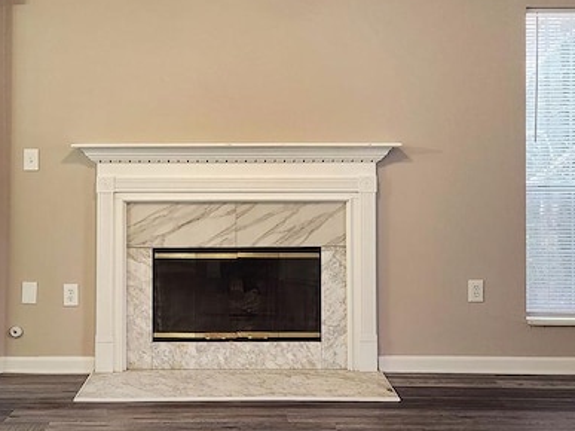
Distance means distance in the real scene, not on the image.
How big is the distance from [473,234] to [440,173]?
0.37 meters

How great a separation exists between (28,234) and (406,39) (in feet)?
7.57

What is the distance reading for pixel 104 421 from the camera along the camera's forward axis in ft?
10.9

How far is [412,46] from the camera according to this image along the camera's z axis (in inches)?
167

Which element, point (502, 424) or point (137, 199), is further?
point (137, 199)

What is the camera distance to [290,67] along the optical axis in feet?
13.8

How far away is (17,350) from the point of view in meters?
4.13

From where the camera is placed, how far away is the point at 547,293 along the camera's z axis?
14.3 ft

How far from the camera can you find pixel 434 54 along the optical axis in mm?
4246

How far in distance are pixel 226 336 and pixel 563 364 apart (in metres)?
1.82

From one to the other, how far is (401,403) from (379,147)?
132cm

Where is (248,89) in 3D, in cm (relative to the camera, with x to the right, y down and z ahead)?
(-21, -68, 419)

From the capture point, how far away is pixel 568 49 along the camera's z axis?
4.31 m

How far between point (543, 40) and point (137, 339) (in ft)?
8.99

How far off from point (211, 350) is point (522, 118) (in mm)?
2097

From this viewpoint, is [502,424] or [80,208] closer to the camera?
[502,424]

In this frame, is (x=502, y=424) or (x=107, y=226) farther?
(x=107, y=226)

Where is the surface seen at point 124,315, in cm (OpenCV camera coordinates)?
(-88, 54, 414)

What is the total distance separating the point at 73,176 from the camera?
4130 mm

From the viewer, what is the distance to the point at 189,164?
4.14 metres

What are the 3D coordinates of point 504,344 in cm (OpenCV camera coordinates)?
(117, 70, 432)
